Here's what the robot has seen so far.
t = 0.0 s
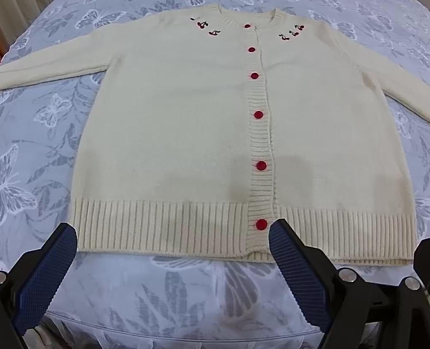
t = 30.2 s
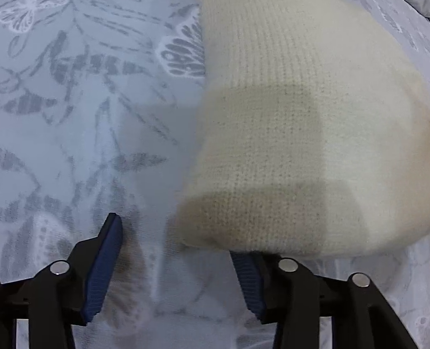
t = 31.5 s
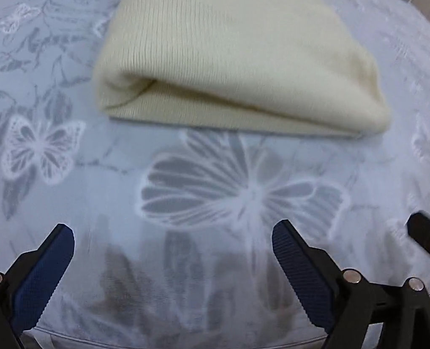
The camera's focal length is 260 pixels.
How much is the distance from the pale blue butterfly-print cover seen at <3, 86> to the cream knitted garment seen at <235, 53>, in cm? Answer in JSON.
{"answer_cm": 20}
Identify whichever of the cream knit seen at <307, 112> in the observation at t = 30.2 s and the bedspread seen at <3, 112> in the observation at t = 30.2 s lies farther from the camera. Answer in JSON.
{"answer": "bedspread"}
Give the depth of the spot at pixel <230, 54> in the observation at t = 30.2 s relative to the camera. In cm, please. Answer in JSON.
{"answer_cm": 10}
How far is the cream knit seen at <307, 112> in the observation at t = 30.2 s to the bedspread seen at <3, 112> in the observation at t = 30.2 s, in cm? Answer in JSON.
{"answer_cm": 16}
